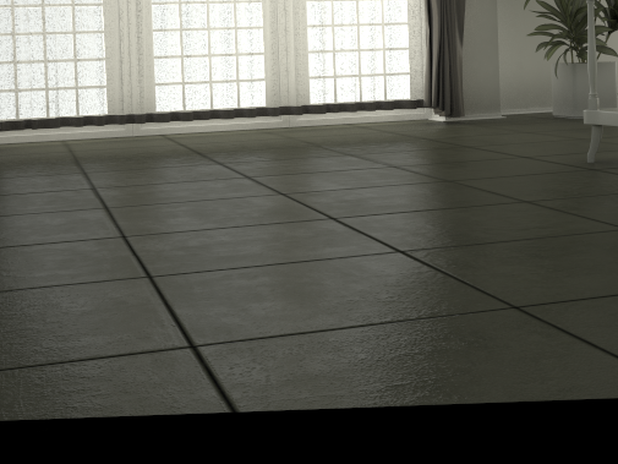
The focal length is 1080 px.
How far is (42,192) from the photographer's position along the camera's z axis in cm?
407

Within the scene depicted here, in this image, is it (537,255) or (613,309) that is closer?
(613,309)

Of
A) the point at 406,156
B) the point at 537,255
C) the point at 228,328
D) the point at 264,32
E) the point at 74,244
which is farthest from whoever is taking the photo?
the point at 264,32

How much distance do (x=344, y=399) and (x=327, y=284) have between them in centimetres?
74

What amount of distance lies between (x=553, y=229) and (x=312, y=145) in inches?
117

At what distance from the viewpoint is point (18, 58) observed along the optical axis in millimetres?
6261

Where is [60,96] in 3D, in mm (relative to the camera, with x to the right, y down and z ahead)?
(-1451, -797, 6391)

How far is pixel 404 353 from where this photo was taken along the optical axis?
1.73 meters

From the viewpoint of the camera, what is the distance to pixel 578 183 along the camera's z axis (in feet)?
12.0

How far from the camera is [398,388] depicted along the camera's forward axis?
156 cm

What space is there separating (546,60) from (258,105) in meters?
2.20

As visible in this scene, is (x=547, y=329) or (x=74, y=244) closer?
(x=547, y=329)

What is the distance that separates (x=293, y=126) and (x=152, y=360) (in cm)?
536

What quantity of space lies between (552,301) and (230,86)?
15.6ft

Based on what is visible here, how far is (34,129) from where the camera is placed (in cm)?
633

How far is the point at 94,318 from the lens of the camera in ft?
6.79

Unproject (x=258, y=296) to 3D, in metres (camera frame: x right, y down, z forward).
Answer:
(-0.10, 0.13, 2.18)

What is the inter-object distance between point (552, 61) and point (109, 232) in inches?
203

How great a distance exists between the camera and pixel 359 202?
3.43 m

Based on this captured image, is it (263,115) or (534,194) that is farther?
(263,115)

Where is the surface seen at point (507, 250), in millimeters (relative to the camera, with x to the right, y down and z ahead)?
(463, 44, 2528)

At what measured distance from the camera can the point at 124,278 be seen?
7.97ft

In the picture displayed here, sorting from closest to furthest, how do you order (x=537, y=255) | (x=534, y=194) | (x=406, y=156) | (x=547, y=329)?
(x=547, y=329) → (x=537, y=255) → (x=534, y=194) → (x=406, y=156)
